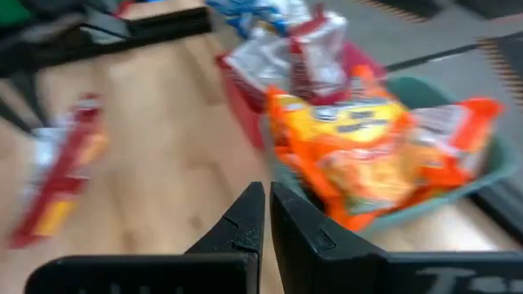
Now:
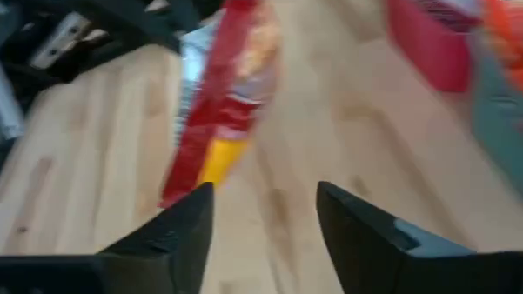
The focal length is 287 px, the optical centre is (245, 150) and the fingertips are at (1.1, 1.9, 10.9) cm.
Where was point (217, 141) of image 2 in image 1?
[56, 202]
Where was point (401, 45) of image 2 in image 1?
[233, 113]
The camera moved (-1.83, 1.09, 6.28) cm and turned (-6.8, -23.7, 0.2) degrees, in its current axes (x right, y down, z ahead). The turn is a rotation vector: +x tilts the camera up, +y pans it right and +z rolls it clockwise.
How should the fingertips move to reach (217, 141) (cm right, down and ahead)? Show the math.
Match in image 1: (56, 202)
Lens distortion: small, but the shift is too small to rely on once the turn is undone
Estimated depth ≈ 14.3 cm
Right of the camera = (x - centre x) * depth / focal length = (217 - 245) * 14.3 / 287 = -1.4 cm
Down from the camera = (y - centre y) * depth / focal length = (141 - 150) * 14.3 / 287 = -0.4 cm
Offset = (right, down, depth) - fingertips = (-1.4, -0.4, 14.3) - (1.1, 1.9, 10.9) = (-2.5, -2.3, 3.4) cm
Between the fingers? no
